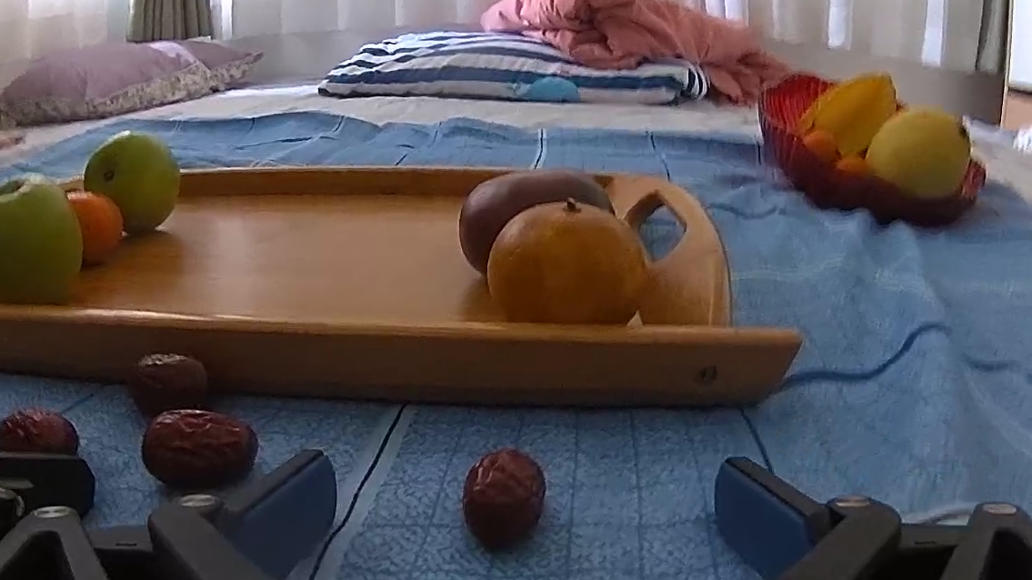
which is nearer, the tray at x=335, y=345 or the purple pillow at x=116, y=77 The tray
From this vantage point, how far off is the single date at x=505, y=496? (in inches) 5.8 inches
Planning a pinch grasp: is the single date at x=505, y=496 narrower than the 1.6 inches finger gap? Reply YES or NO. YES
I need to know which is nearer the camera, the small orange at x=97, y=226 or the pink blanket at x=626, y=23. The small orange
What depth would a depth sensor at the camera report for the striped pillow at x=498, y=77? (in inches) 45.6 inches
